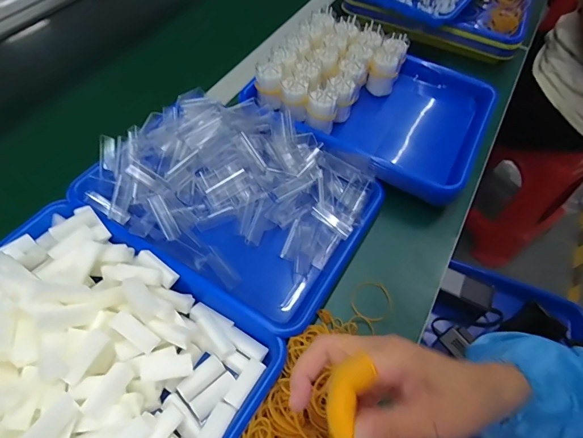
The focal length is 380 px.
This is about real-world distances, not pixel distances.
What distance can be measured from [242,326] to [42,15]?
1.959 meters

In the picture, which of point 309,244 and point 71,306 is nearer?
point 71,306

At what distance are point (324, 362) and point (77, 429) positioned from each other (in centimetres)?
22.3

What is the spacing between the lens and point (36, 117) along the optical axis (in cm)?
151.8

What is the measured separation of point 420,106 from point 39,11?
6.006ft

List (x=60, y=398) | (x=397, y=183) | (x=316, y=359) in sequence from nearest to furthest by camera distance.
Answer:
(x=316, y=359), (x=60, y=398), (x=397, y=183)

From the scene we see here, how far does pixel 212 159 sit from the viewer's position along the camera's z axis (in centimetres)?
49.4

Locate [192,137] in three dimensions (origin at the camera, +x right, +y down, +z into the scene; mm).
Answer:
(-130, -107, 495)

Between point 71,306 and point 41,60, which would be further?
point 41,60

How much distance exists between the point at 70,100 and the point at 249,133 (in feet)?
4.472

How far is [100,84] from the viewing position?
1.524 m

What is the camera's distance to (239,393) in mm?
353

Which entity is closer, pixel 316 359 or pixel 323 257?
pixel 316 359

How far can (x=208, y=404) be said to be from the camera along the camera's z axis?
1.145ft

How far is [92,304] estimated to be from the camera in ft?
1.172

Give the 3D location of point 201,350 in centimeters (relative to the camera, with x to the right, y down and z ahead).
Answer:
(-9.1, 13.3, 38.0)

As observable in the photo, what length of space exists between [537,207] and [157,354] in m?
1.308

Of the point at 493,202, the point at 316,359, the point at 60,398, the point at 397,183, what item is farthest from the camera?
the point at 493,202

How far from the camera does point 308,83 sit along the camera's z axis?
20.33 inches

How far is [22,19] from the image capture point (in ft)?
5.340

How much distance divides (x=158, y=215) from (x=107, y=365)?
169 millimetres

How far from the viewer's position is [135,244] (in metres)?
0.423

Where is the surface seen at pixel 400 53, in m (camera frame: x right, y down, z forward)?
(0.166, -0.253, 0.576)
